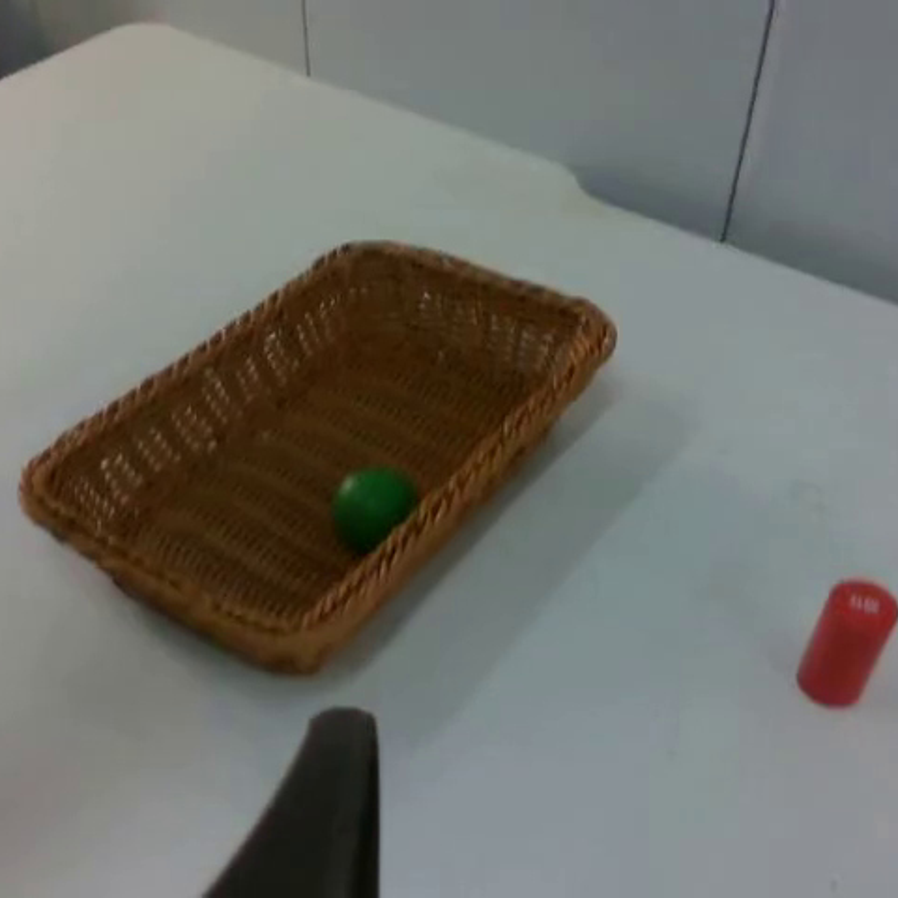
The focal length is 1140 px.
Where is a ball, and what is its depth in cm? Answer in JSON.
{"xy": [375, 504], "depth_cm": 56.8}
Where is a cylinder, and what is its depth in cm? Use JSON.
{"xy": [848, 642], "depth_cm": 49.6}
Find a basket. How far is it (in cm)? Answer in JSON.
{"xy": [474, 281], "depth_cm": 68.4}
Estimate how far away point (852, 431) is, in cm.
67.0
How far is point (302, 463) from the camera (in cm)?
64.7
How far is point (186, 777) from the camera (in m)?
0.512
